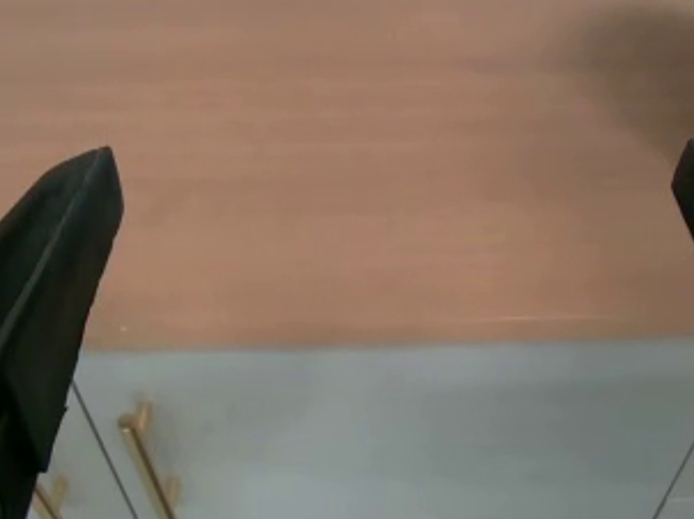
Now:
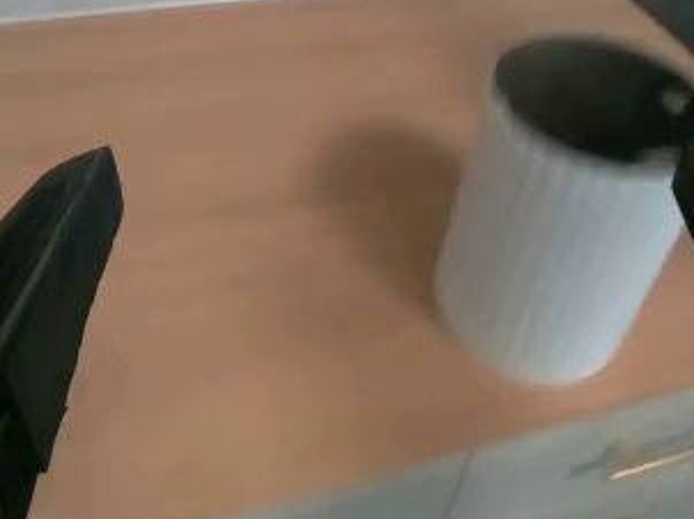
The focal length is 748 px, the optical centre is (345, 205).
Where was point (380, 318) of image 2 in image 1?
[641, 176]
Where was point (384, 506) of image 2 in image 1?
[625, 404]
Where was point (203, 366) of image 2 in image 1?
[430, 194]
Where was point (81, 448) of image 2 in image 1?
[291, 247]
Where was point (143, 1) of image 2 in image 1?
out of view
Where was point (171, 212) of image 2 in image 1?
[410, 63]
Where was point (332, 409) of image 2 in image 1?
[576, 253]
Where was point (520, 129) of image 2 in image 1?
out of view
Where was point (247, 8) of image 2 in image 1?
out of view
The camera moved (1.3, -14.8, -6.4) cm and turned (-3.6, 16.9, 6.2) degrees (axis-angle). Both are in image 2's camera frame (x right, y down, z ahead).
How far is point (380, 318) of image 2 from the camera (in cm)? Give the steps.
Same point in image 1: (641, 176)
Lens distortion: small
Without the rotation = (641, 176) rotated by (3.6, -16.9, -6.2) degrees = (401, 114)
Parallax in y = 114 − 318 = -204 px
Pixels from centre = 114 − 205 = -91 px
Depth = (focal length × move down − pixels from centre × move ahead) ÷ parallax = (748 × (-14.8) − (-91) × (-6.4)) ÷ (-204) = (-11070.4 − 582.4) ÷ (-204) = -11652.8 ÷ (-204) = 57.1 cm
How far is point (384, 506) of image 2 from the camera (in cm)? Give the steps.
Same point in image 1: (625, 404)
Lens distortion: small
Without the rotation = (625, 404) rotated by (3.6, -16.9, -6.2) degrees = (406, 326)
Parallax in y = 326 − 506 = -180 px
Pixels from centre = 326 − 205 = 121 px
Depth = (focal length × move down − pixels from centre × move ahead) ÷ parallax = (748 × (-14.8) − 121 × (-6.4)) ÷ (-180) = (-11070.4 − (-774.4)) ÷ (-180) = -10296 ÷ (-180) = 57.2 cm
